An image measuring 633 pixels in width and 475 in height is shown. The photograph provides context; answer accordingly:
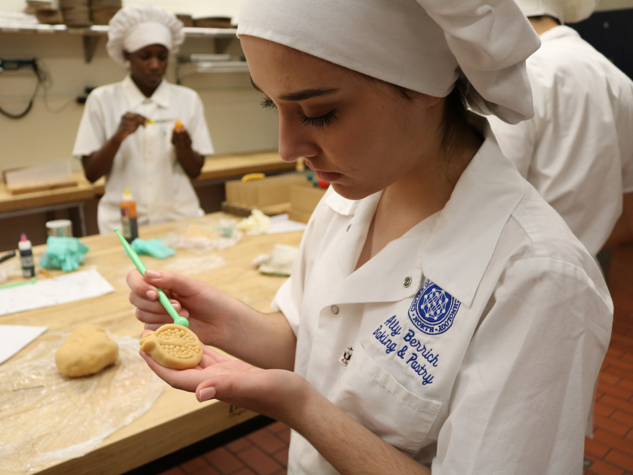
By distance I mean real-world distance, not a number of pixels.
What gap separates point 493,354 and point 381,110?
1.44 ft

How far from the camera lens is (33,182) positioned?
3.93m

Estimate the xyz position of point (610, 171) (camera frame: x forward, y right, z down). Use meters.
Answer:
(1.93, 1.08, -0.24)

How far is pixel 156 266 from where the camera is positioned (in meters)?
2.31

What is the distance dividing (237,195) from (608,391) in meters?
2.51

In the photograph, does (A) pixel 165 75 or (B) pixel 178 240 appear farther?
(A) pixel 165 75

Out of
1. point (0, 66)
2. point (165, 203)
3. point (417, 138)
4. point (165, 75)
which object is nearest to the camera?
point (417, 138)

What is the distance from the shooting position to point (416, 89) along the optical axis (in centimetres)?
88

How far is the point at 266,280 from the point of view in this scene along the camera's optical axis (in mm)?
2175

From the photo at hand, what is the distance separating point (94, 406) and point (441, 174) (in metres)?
0.98

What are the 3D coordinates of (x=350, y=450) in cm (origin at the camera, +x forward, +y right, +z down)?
(92, 6, 37)

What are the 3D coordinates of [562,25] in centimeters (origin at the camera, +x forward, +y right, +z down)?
(210, 98, -85)

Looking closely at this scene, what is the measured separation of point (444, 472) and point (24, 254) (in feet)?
6.36

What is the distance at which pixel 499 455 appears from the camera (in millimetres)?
813

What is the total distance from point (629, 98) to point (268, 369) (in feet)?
5.71

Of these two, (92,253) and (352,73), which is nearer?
(352,73)

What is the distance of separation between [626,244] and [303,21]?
237 inches

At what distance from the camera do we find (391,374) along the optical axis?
0.96 m

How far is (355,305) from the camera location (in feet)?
3.56

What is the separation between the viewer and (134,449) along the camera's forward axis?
1.20 m

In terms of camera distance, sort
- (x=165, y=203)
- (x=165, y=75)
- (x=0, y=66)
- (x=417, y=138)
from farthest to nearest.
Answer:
(x=165, y=75), (x=0, y=66), (x=165, y=203), (x=417, y=138)

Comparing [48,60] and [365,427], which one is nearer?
[365,427]

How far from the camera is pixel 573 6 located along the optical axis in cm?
204
